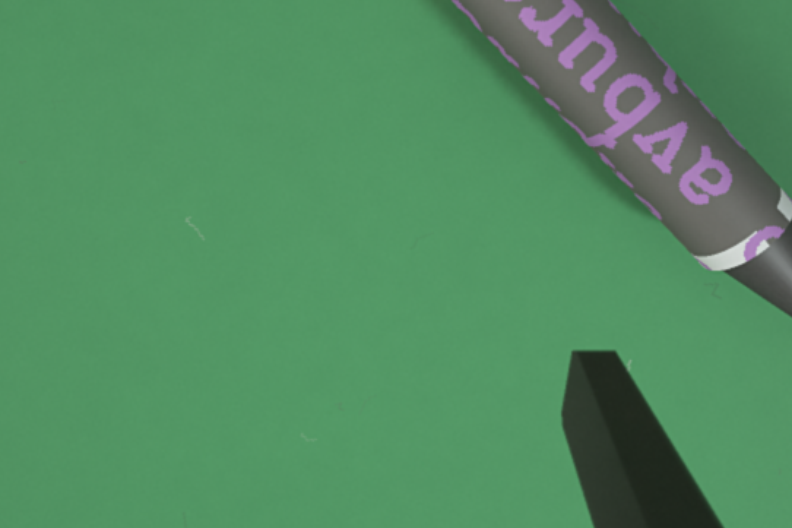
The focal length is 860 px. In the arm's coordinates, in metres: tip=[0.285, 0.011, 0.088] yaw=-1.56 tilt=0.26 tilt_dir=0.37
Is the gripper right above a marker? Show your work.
Marker: pixel (611, 87)
Spot straight below the gripper: (282, 191)
Offset right in the image ≈ 0.057 m
Offset up in the image ≈ 0.023 m
Image right, in the arm's axes = (cos(yaw), sin(yaw)) = (cos(-1.56), sin(-1.56)) = (0.011, -1.000)
Image up, in the arm's axes = (-sin(yaw), cos(yaw)) = (1.000, 0.011)
Move = offset right × image right + offset up × image up = 0.057 × (0.011, -1.000) + 0.023 × (1.000, 0.011) = (0.024, -0.057) m
Goal = tip + move = (0.285, 0.011) + (0.024, -0.057) = (0.309, -0.046) m
Length of the move = √(0.024² + (-0.057)²) = 0.062 m
Lined up (within 0.02 m)? 0.062 ≥ 0.02, so no
